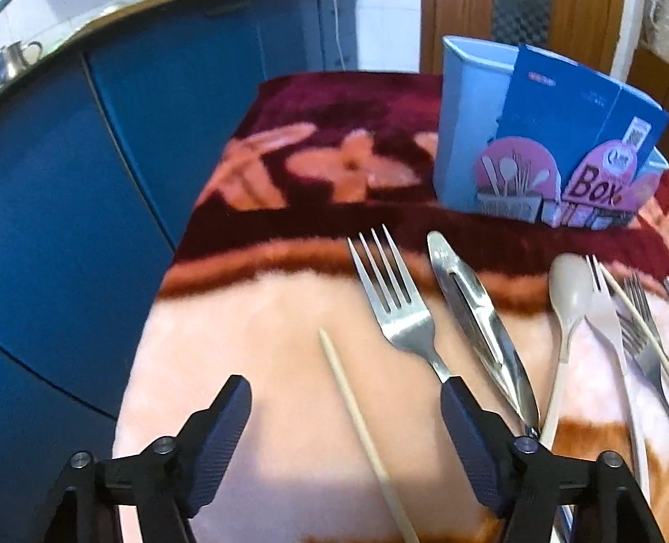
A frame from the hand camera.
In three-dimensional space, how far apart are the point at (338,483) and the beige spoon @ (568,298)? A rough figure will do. Approximately 14 centimetres.
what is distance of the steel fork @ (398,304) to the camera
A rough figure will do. Approximately 16 centimetres.
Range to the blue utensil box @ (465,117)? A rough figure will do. Approximately 15 centimetres.
